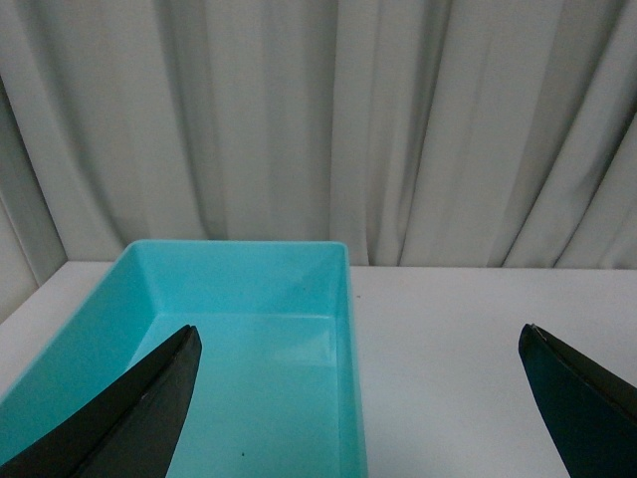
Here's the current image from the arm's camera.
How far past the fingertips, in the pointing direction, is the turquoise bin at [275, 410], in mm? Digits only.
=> 165
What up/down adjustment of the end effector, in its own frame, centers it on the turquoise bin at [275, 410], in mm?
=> down: 250
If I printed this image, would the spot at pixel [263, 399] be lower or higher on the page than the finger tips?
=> lower
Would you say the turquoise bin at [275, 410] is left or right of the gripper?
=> left
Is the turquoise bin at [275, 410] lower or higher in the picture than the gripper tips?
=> lower
